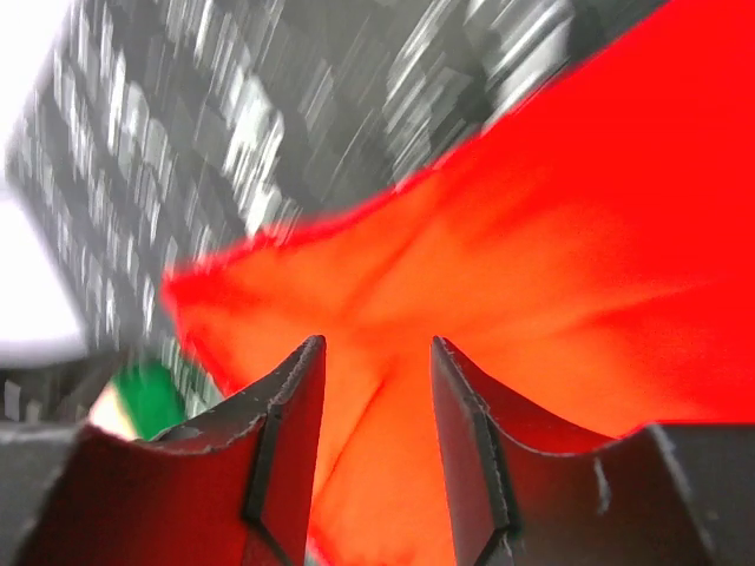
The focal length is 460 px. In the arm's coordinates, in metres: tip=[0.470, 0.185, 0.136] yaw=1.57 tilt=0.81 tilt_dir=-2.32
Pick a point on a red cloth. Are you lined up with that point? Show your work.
Red cloth: at (575, 247)
Going straight down, the gripper lands at: (519, 261)
Error right in the picture ≈ 0.026 m
Error up in the picture ≈ 0.012 m
Picture right, in the arm's axes = (cos(yaw), sin(yaw)) = (cos(1.57), sin(1.57)) = (0.001, 1.000)
Picture up, in the arm's axes = (-sin(yaw), cos(yaw)) = (-1.000, 0.001)
Move = error right × picture right + error up × picture up = 0.026 × (0.001, 1.000) + 0.012 × (-1.000, 0.001) = (-0.012, 0.026) m
New position = tip + move = (0.470, 0.185) + (-0.012, 0.026) = (0.458, 0.211) m
Length of the move = √((-0.012)² + 0.026²) = 0.029 m
Lined up (within 0.02 m)? 0.029 ≥ 0.02, so no
